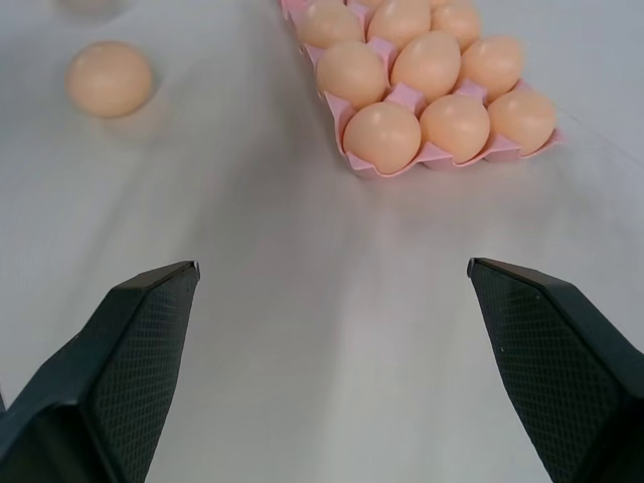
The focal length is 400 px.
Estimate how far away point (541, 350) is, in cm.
7.2
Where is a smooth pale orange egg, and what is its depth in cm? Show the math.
Pixel: (521, 115)
Endpoints: (498, 98), (549, 138)
Apparent span = √((549 - 498)² + (138 - 98)²) = 65 px
Actual span ≈ 3.7 cm
Distance = focal length · actual span / apparent span = 400 · 3.7 / 65 = 22.8 cm
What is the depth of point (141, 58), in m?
0.244
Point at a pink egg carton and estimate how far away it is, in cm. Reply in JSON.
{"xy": [499, 150], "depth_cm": 22.5}
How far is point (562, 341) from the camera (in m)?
0.066
